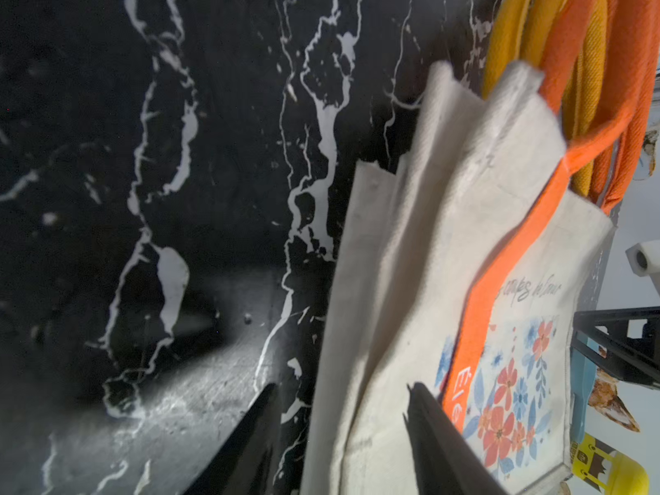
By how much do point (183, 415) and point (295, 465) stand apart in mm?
66

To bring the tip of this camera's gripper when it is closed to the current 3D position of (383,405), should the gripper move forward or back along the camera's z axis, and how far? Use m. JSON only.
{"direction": "forward", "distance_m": 0.020}

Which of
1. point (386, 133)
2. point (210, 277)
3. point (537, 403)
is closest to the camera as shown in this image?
point (210, 277)

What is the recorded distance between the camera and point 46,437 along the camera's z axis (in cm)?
8.3

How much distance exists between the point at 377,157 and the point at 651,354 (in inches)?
12.96

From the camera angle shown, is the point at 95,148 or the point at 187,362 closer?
the point at 95,148

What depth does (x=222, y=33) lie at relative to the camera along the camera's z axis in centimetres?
8.6

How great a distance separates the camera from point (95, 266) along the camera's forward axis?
0.267 feet

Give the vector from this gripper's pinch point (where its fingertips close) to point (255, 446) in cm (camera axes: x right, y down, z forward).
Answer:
(-2.4, -0.2, -2.5)

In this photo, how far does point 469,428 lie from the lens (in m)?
0.190

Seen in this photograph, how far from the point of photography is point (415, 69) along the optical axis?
13.2cm

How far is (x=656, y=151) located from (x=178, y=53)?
827 mm

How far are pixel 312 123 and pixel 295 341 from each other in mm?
86

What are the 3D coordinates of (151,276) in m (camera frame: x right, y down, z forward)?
(-0.055, 0.008, 0.089)

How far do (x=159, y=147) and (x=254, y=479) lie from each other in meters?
0.089

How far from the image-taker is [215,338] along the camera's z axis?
104 mm

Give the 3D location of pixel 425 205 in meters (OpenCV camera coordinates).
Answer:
(0.035, -0.015, 0.099)

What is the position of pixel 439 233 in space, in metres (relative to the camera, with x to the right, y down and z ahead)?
(0.039, -0.005, 0.097)

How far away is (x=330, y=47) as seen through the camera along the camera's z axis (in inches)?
4.18

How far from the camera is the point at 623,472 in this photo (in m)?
0.430

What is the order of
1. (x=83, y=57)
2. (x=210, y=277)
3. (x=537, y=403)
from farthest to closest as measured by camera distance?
(x=537, y=403) → (x=210, y=277) → (x=83, y=57)

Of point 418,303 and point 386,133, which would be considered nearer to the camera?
point 418,303

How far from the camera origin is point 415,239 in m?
0.101

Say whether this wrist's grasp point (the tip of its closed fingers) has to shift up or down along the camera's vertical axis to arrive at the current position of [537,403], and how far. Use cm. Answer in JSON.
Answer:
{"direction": "down", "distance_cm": 9.7}

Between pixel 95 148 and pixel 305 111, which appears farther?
pixel 305 111

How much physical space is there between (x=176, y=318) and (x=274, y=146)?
0.064m

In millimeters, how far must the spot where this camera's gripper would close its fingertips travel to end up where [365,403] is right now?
16
